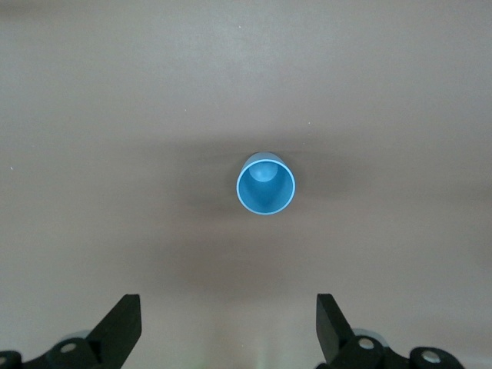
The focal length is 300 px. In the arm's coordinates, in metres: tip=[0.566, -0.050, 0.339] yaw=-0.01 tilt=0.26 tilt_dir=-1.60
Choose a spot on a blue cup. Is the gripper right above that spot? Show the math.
Blue cup: at (265, 187)
Going straight down, the gripper lands at: (242, 153)
Gap right in the picture ≈ 0.038 m
Gap up in the picture ≈ -0.056 m
Picture right, in the arm's axes = (cos(yaw), sin(yaw)) = (cos(-0.01), sin(-0.01)) = (1.000, -0.010)
Picture up, in the arm's axes = (-sin(yaw), cos(yaw)) = (0.010, 1.000)
Move = gap right × picture right + gap up × picture up = 0.038 × (1.000, -0.010) + (-0.056) × (0.010, 1.000) = (0.037, -0.056) m
New position = tip + move = (0.566, -0.050) + (0.037, -0.056) = (0.603, -0.106) m
Length of the move = √(0.037² + (-0.056)²) = 0.067 m
Lined up (within 0.02 m)? 0.067 ≥ 0.02, so no
